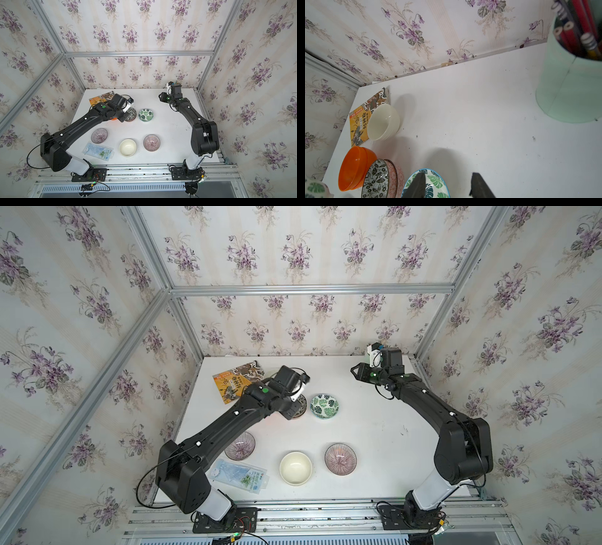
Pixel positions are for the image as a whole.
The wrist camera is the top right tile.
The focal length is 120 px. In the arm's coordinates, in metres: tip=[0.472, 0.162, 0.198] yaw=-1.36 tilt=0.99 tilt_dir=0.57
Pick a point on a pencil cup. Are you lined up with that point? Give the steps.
Pencil cup: at (577, 79)
Where the gripper would land, going straight down: (491, 174)
Gap right in the picture ≈ 0.124 m
Gap up in the picture ≈ 0.090 m
Picture right, in the arm's axes = (cos(yaw), sin(yaw)) = (cos(-1.36), sin(-1.36)) = (0.209, -0.978)
Picture up, in the arm's axes = (-sin(yaw), cos(yaw)) = (0.978, 0.209)
Move = gap right · picture right + gap up · picture up = 0.124 · (0.209, -0.978) + 0.090 · (0.978, 0.209) = (0.114, -0.102) m
Goal = tip + move = (0.472, 0.162) + (0.114, -0.102) = (0.586, 0.060) m
Length of the move = √(0.114² + (-0.102)²) = 0.153 m
Lined up (within 0.02 m)? 0.153 ≥ 0.02, so no
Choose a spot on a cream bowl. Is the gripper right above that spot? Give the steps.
Cream bowl: at (382, 121)
Where the gripper would land, going straight down: (491, 174)
Gap right in the picture ≈ -0.348 m
Gap up in the picture ≈ 0.153 m
Picture right, in the arm's axes = (cos(yaw), sin(yaw)) = (cos(-1.36), sin(-1.36)) = (0.209, -0.978)
Picture up, in the arm's axes = (-sin(yaw), cos(yaw)) = (0.978, 0.209)
Move = gap right · picture right + gap up · picture up = -0.348 · (0.209, -0.978) + 0.153 · (0.978, 0.209) = (0.077, 0.372) m
Goal = tip + move = (0.472, 0.162) + (0.077, 0.372) = (0.549, 0.534) m
Length of the move = √(0.077² + 0.372²) = 0.380 m
Lined up (within 0.02 m)? 0.380 ≥ 0.02, so no
